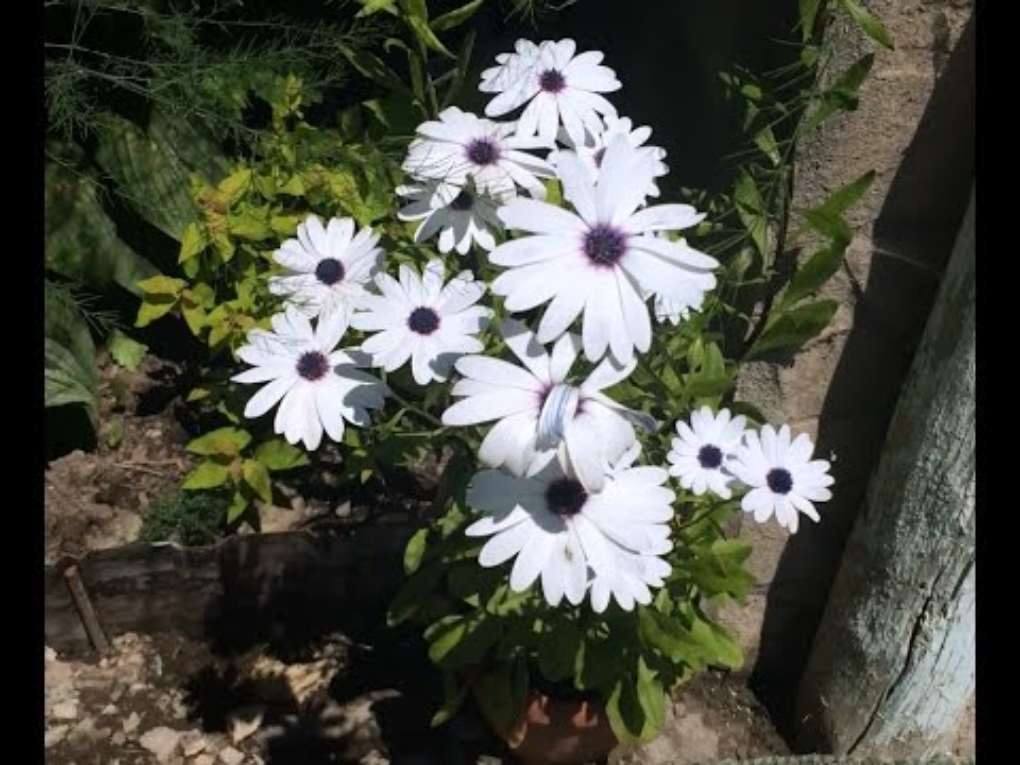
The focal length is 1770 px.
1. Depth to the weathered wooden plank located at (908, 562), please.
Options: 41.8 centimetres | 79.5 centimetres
79.5 centimetres
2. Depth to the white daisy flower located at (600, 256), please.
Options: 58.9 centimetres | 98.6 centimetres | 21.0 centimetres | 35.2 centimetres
58.9 centimetres
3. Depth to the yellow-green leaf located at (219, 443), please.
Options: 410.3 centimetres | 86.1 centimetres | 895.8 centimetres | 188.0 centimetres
86.1 centimetres
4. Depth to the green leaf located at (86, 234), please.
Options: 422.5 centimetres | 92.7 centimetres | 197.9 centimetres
92.7 centimetres
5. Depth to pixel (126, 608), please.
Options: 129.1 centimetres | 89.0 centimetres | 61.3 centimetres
89.0 centimetres
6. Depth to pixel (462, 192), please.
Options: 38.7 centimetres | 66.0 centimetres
66.0 centimetres
